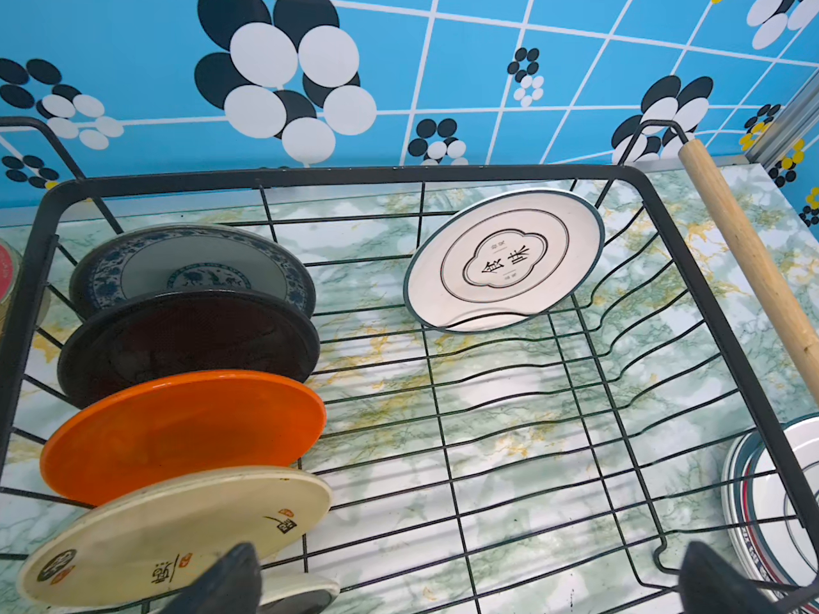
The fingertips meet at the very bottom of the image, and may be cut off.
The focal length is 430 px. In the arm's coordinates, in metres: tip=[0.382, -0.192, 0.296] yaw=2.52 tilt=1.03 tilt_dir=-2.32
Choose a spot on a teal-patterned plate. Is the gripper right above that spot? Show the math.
Teal-patterned plate: pixel (192, 267)
Where the gripper would land: (386, 592)
Error right in the picture ~ -0.159 m
Error up in the picture ~ 0.184 m
Picture right, in the arm's axes = (cos(yaw), sin(yaw)) = (cos(2.52), sin(2.52)) = (-0.813, 0.582)
Picture up, in the arm's axes = (-sin(yaw), cos(yaw)) = (-0.582, -0.813)
Move = error right * picture right + error up * picture up = -0.159 * (-0.813, 0.582) + 0.184 * (-0.582, -0.813) = (0.022, -0.242) m
New position = tip + move = (0.382, -0.192) + (0.022, -0.242) = (0.404, -0.434) m
Distance to move = sqrt(0.022**2 + (-0.242)**2) = 0.243 m
Lined up (within 0.02 m)? 0.243 >= 0.02, so no
